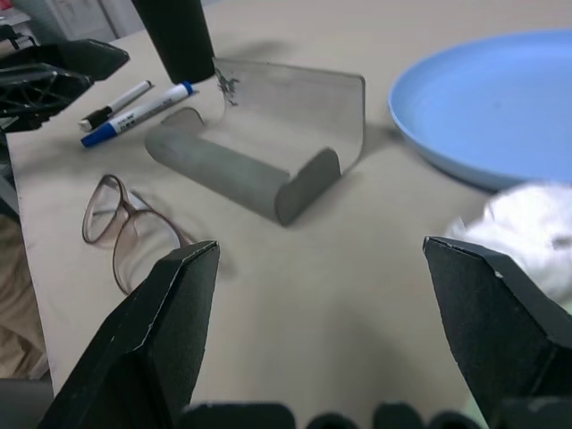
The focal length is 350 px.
Q1. Compute the depth of the spot at column 478, row 296 in camera coordinates. Roughly is fine. Don't use digits.
A1. three inches

Q2. Report the depth value at the spot at column 269, row 343. Roughly is fine. Don't use digits.
A2. six inches

Q3. Estimate the camera's range to the spot at column 20, row 76. Roughly is fine. Don't use digits.
A3. nine inches

Q4. distance the spot at column 367, row 138 and the spot at column 20, row 76
Roughly is fine. Don't use digits.
A4. nine inches

Q5. What distance separates the spot at column 416, row 190 from the spot at column 269, row 343? Roughly is fine. Don't use digits.
A5. five inches

Q6. The spot at column 433, row 247: less than 6 inches from camera? Return a boolean.
A6. true

